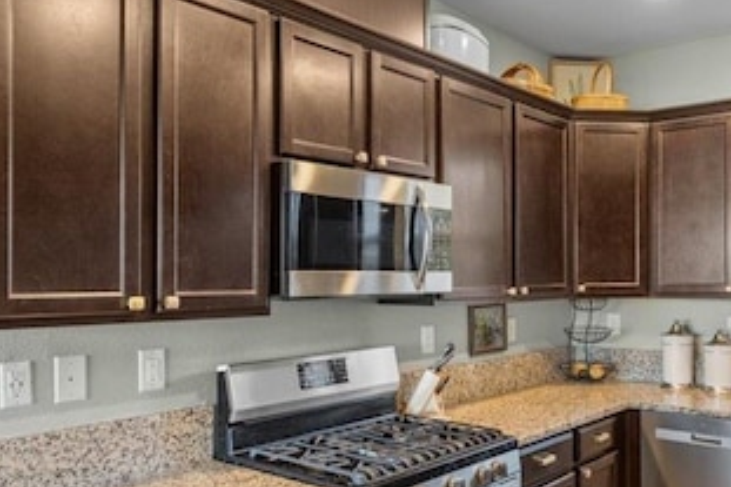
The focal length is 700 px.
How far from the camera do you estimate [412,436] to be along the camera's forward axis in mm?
2462

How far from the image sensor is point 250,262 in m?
2.16

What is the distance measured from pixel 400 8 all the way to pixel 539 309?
1.88m

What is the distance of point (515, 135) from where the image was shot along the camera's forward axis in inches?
128

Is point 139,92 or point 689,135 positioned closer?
point 139,92

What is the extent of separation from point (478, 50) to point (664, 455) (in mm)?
2051

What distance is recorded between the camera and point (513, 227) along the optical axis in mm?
3225

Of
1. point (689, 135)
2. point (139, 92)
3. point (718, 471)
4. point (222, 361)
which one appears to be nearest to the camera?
point (139, 92)

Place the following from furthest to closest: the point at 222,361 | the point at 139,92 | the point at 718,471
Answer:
the point at 718,471
the point at 222,361
the point at 139,92

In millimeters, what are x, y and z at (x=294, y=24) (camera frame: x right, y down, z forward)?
(-207, -686, 2316)

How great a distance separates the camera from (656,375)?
372 centimetres

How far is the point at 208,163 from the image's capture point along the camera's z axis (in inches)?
81.6

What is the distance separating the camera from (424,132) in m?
2.75

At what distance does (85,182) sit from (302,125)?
70 cm

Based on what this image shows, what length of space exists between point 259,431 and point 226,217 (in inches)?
30.4

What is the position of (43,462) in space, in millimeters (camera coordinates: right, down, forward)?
(-865, 605, 2045)

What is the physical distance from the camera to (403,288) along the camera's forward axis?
252 centimetres

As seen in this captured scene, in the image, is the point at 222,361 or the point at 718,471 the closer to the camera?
the point at 222,361

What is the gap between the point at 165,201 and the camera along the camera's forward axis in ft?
6.48

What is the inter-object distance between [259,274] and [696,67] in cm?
289

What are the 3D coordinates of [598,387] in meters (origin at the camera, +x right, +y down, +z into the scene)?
(1.28, 0.79, 3.65)

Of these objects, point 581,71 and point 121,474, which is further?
point 581,71

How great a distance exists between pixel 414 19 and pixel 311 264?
46.2 inches
